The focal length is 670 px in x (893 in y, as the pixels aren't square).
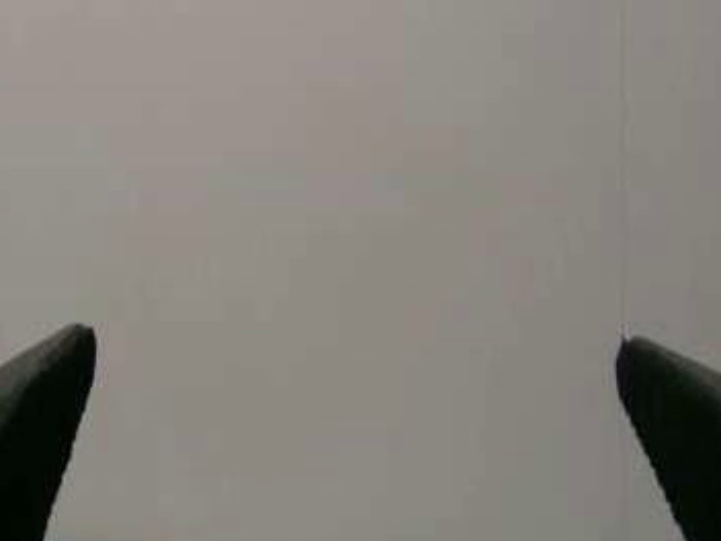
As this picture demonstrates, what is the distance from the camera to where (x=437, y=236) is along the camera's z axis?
785mm

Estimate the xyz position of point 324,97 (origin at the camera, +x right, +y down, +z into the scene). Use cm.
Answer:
(-4.4, -15.0, 79.4)

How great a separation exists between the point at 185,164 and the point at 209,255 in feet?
0.287

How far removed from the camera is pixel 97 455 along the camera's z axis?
2.621ft

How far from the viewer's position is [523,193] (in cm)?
78.3

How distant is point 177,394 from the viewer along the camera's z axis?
793 mm

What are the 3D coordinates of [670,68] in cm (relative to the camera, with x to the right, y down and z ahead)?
(33.8, -16.4, 78.1)

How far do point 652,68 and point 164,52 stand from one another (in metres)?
0.561

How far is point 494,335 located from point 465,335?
0.033m

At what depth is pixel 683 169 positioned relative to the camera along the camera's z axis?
2.550ft

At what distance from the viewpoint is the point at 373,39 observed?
31.21 inches

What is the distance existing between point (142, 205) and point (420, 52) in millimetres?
359

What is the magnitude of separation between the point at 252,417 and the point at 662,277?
483 mm

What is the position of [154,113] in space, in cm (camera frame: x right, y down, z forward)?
(-25.3, -14.3, 80.7)

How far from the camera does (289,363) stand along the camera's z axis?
0.785 m

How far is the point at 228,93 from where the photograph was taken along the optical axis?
801mm

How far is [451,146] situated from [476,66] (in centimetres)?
7.2

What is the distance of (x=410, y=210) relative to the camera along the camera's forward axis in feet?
2.577
